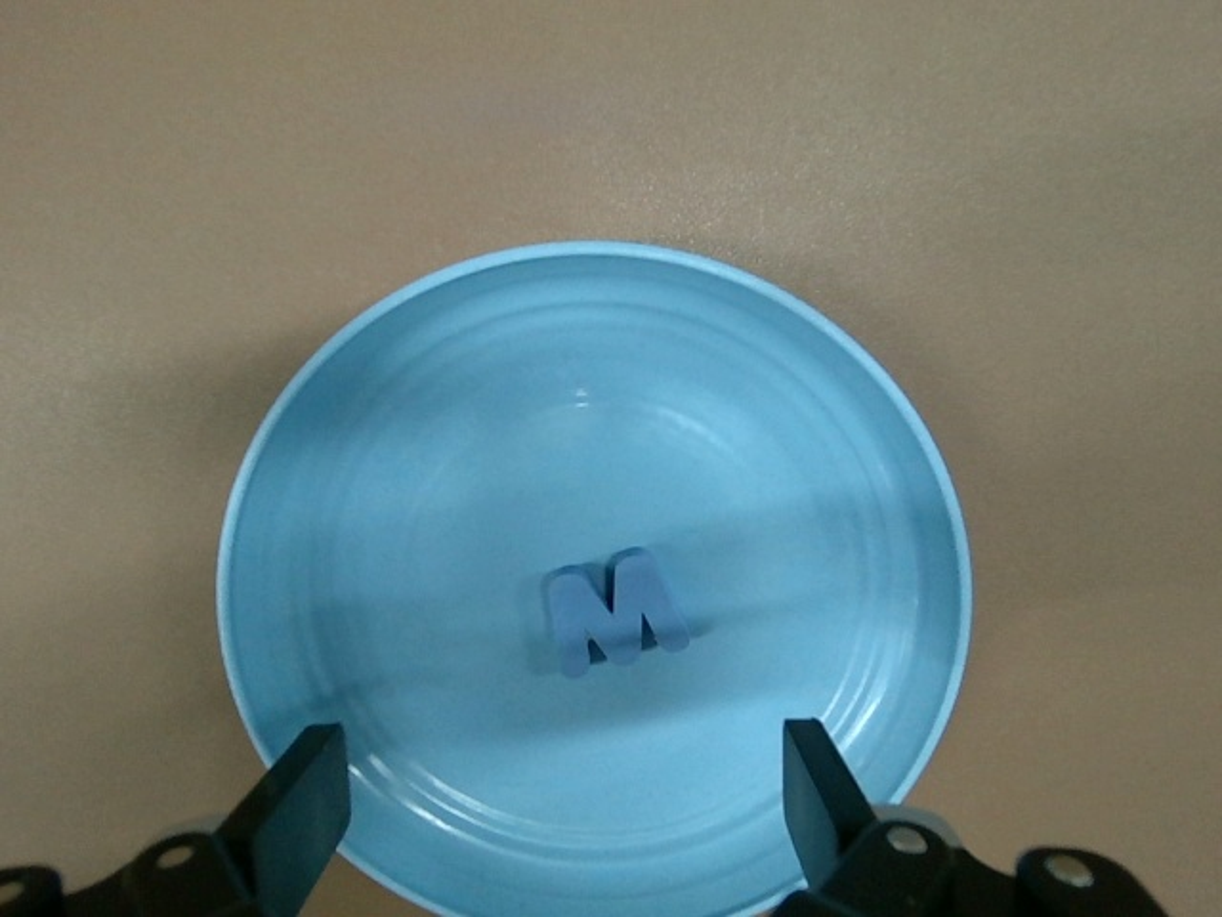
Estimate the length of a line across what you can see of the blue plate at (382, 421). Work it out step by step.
Actual size ≈ 19.2 cm
Edges: (218, 579), (970, 579)
Size in pixels = 970 - 218 = 752 px
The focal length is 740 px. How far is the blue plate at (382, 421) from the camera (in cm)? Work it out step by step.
Distance from the camera = focal length × actual size / size in pixels = 740 × 19.2 / 752 = 18.9 cm
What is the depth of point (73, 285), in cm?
20.0
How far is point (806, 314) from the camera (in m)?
0.17
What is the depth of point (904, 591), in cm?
20.1
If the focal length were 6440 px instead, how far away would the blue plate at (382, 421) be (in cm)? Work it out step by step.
Distance from the camera = focal length × actual size / size in pixels = 6440 × 19.2 / 752 = 164.4 cm
